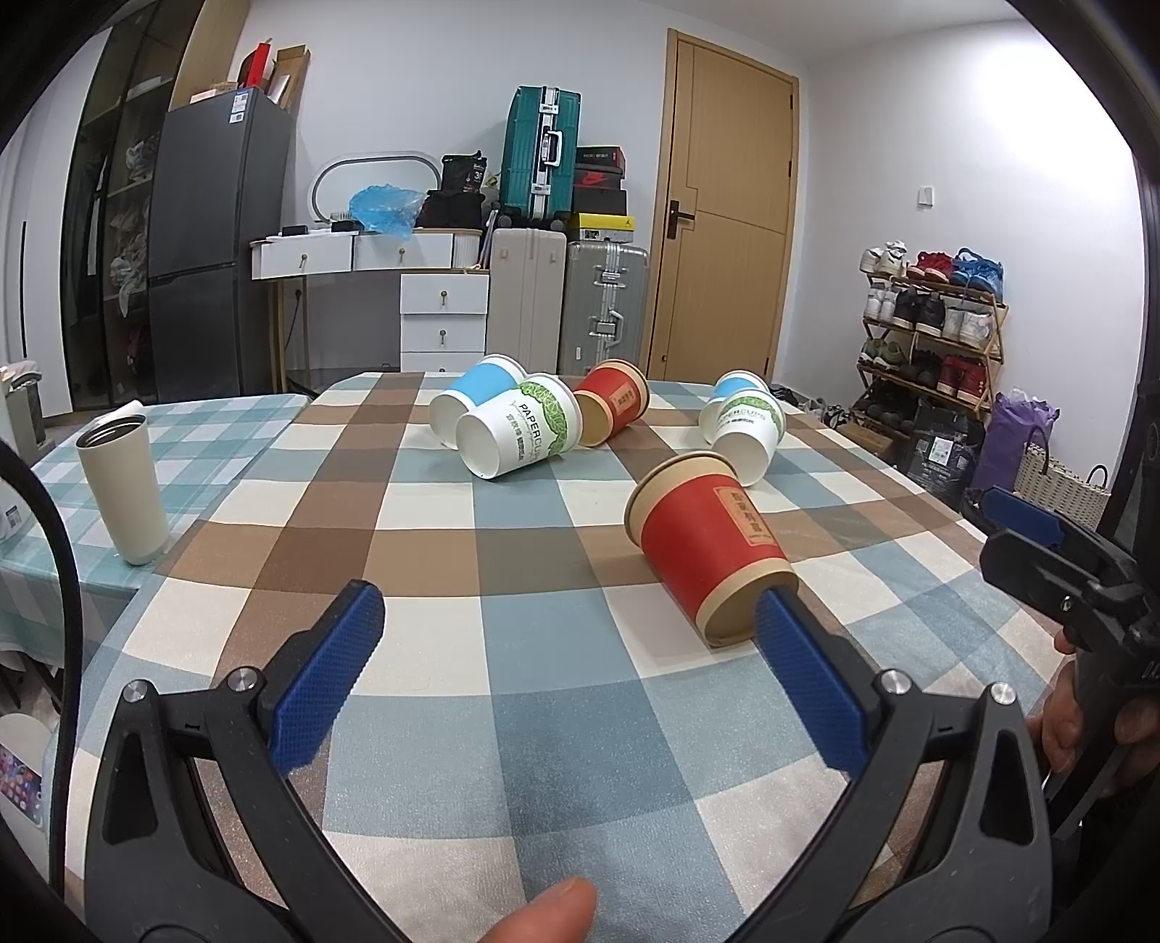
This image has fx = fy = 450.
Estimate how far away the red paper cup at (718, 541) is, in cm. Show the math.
Real size ≈ 6.3 cm
Edges: (663, 582), (758, 512)
Size in the image = √((758 - 663)² + (582 - 512)²) = 118 px
Depth = focal length × real size / size in the image = 450 × 6.3 / 118 = 24.0 cm
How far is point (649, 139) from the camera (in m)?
2.122
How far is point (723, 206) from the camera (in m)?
2.398
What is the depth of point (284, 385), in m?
1.923
